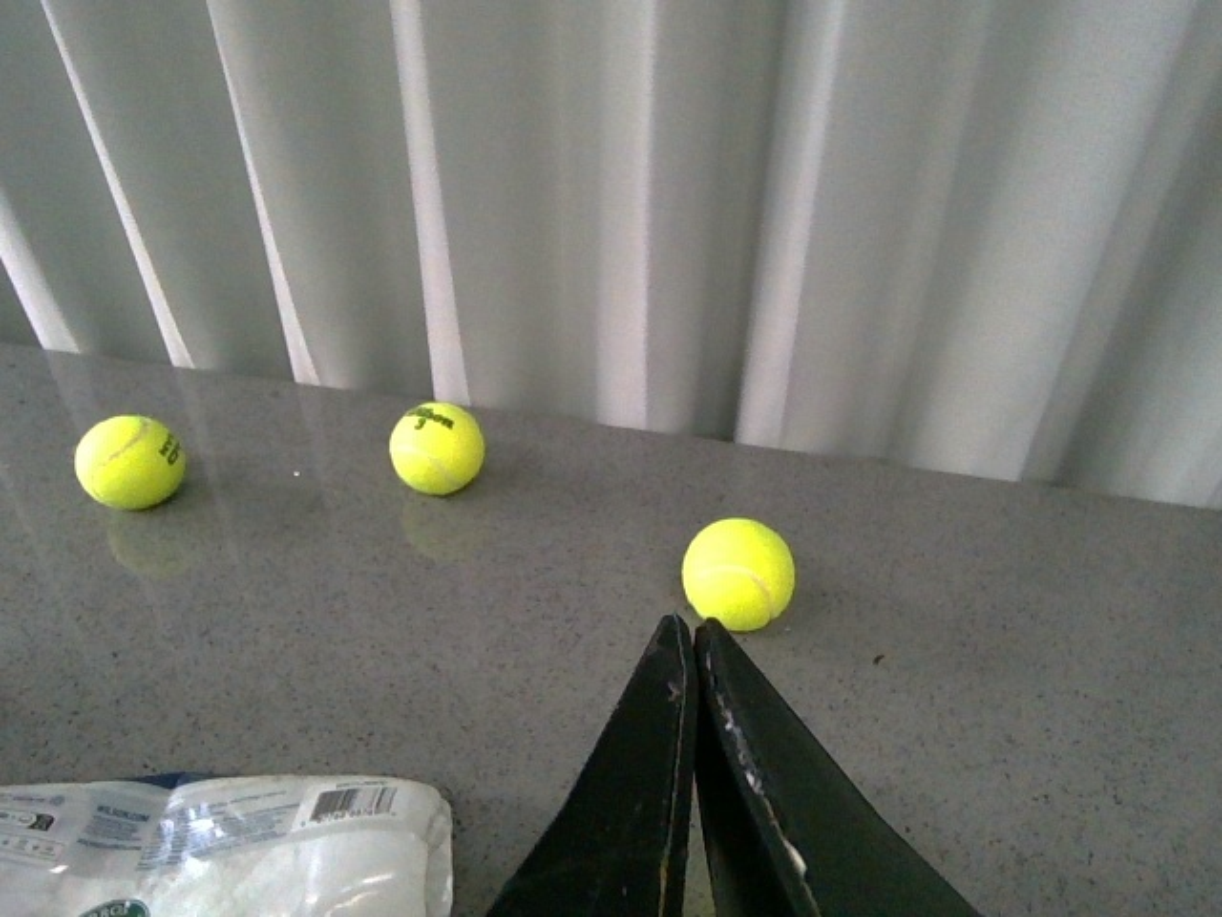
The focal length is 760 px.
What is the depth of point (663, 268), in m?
0.58
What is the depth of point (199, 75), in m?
0.58
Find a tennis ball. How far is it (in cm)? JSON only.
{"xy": [736, 564], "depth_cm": 43.9}
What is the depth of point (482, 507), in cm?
57.6
